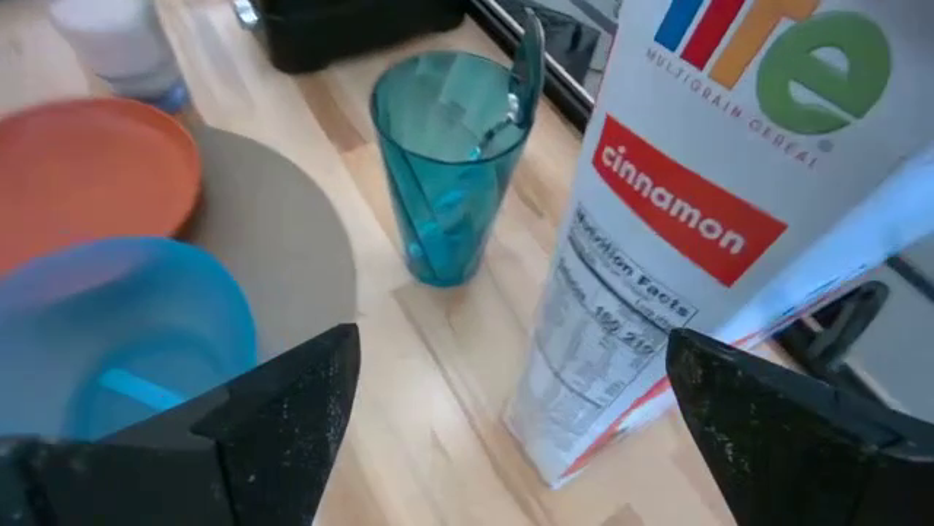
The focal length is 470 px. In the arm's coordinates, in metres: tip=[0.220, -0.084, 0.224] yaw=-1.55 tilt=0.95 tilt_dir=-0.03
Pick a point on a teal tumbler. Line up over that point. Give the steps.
Teal tumbler: at (445, 162)
Where the gripper would land: (464, 496)
Gap right in the image ≈ -0.021 m
Gap up in the image ≈ 0.132 m
Image right, in the arm's axes = (cos(yaw), sin(yaw)) = (cos(-1.55), sin(-1.55)) = (0.021, -1.000)
Image up, in the arm's axes = (-sin(yaw), cos(yaw)) = (1.000, 0.021)
Move = gap right * image right + gap up * image up = -0.021 * (0.021, -1.000) + 0.132 * (1.000, 0.021) = (0.132, 0.024) m
Goal = tip + move = (0.220, -0.084) + (0.132, 0.024) = (0.352, -0.060) m
Distance to move = sqrt(0.132^2 + 0.024^2) = 0.134 m
Already lined up (within 0.02 m)? 0.134 >= 0.02, so no
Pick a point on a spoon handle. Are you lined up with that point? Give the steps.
Spoon handle: at (526, 60)
Where the gripper would land: (464, 496)
Gap right in the image ≈ 0.018 m
Gap up in the image ≈ 0.176 m
Image right, in the arm's axes = (cos(yaw), sin(yaw)) = (cos(-1.55), sin(-1.55)) = (0.021, -1.000)
Image up, in the arm's axes = (-sin(yaw), cos(yaw)) = (1.000, 0.021)
Move = gap right * image right + gap up * image up = 0.018 * (0.021, -1.000) + 0.176 * (1.000, 0.021) = (0.176, -0.014) m
Goal = tip + move = (0.220, -0.084) + (0.176, -0.014) = (0.396, -0.098) m
Distance to move = sqrt(0.176^2 + (-0.014)^2) = 0.177 m
Lined up (within 0.02 m)? 0.177 >= 0.02, so no
